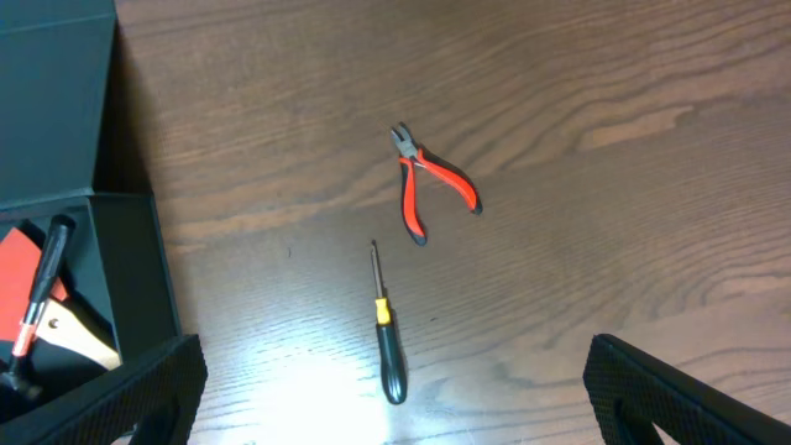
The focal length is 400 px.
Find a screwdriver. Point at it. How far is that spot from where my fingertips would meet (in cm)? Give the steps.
Where the fingertips would meet: pixel (391, 368), depth ~ 9.5 cm
Screwdriver: pixel (393, 370), depth ~ 36.9 cm
Ahead = object depth - fingertip depth = 36.9 - 9.5 = 27.4 cm
Right of the fingertips ~ 0.2 cm
Down from the fingertips ~ 10.3 cm
Straight-line distance = sqrt(ahead**2 + right**2 + down**2) = sqrt(27.4**2 + 0.2**2 + 10.3**2) = 29.3 cm
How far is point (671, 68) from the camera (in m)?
0.382
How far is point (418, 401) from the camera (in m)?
0.386
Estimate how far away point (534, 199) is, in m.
0.382
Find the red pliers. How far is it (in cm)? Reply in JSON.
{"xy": [415, 156], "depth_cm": 36.5}
